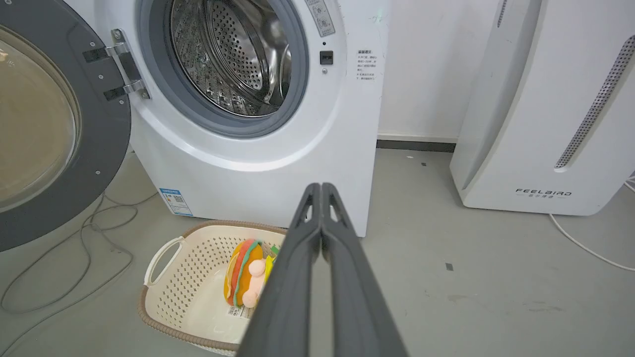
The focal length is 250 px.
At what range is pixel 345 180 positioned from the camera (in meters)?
0.56

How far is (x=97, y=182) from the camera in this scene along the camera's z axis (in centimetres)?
49.5

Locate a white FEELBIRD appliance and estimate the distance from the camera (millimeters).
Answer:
(545, 108), 518 millimeters

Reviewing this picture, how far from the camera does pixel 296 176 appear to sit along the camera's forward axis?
1.886ft

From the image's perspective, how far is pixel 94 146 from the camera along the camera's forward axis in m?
0.47

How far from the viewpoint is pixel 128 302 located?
590 millimetres

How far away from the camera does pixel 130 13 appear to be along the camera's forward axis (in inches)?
17.34

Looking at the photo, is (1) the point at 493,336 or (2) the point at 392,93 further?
(2) the point at 392,93

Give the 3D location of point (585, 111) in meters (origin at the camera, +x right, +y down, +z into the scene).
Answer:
(0.586, -0.139, 0.501)

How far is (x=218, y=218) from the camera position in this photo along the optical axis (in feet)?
2.45

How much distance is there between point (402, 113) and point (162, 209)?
0.96m

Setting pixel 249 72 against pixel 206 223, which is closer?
pixel 206 223

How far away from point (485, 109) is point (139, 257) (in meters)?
1.05

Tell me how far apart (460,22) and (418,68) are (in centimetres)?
17.1

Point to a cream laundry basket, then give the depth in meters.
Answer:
(179, 277), 0.537 meters

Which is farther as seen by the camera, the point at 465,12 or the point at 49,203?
the point at 465,12

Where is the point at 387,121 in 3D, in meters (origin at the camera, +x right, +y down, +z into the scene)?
(0.289, -0.219, 0.993)

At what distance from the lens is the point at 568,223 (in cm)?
68.9

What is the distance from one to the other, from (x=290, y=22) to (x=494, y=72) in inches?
20.44

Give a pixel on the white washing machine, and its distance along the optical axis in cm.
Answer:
(257, 168), 58.9 cm

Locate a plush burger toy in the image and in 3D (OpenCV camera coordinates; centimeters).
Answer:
[242, 272], at (-15.6, 20.7, 52.0)
